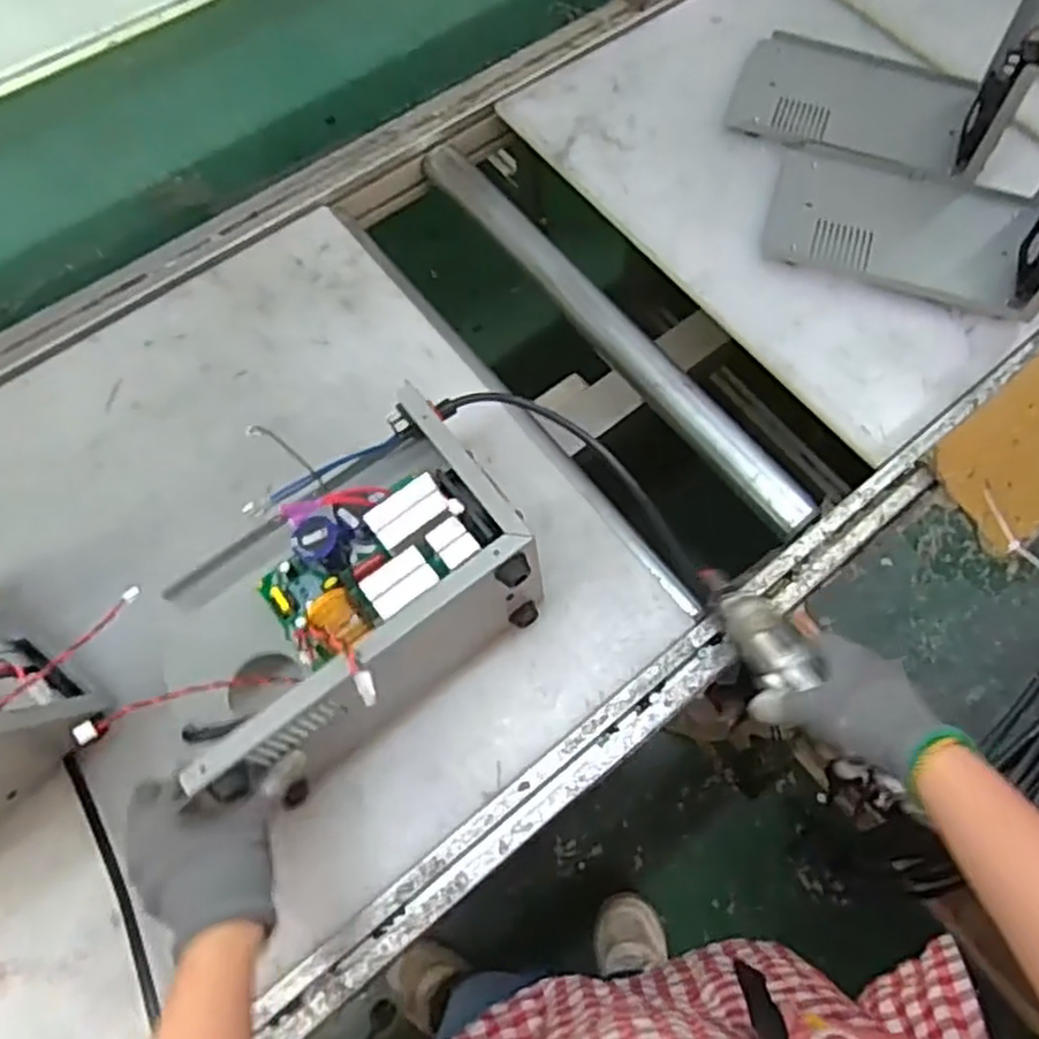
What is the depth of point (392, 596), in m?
0.534
